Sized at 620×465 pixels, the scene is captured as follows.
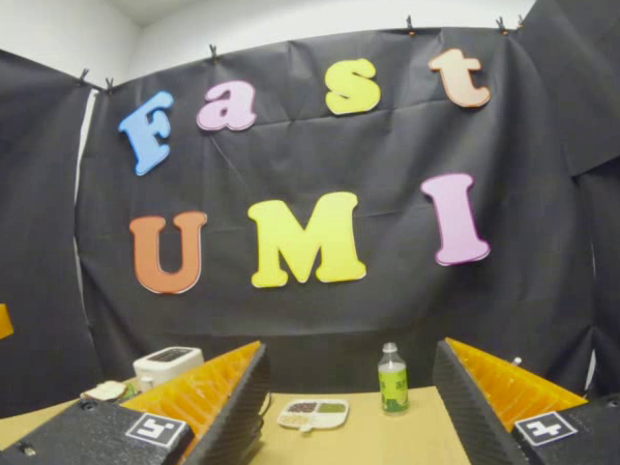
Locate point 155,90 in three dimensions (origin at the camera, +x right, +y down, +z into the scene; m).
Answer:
(-0.650, -0.640, 1.145)

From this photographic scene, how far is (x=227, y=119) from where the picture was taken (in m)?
1.096

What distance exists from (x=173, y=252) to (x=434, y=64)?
48.04 inches

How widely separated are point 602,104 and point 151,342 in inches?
67.54

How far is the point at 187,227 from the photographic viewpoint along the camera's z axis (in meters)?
1.084

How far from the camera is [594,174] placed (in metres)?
0.725

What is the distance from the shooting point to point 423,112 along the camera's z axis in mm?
1015

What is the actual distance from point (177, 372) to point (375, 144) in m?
0.971

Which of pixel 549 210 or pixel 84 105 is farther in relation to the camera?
pixel 84 105

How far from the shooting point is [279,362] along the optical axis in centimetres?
99.0

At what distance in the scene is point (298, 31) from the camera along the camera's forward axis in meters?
1.266

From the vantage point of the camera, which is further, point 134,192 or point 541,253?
point 134,192

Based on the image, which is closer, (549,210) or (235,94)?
(549,210)

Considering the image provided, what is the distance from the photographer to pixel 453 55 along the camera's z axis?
3.364ft

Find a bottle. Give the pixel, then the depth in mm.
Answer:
(392, 379), 647 mm

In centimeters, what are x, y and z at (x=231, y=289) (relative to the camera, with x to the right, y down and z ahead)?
(-25.8, 21.1, 105.3)

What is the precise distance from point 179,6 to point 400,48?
5.686 ft

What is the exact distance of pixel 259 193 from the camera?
107.4cm
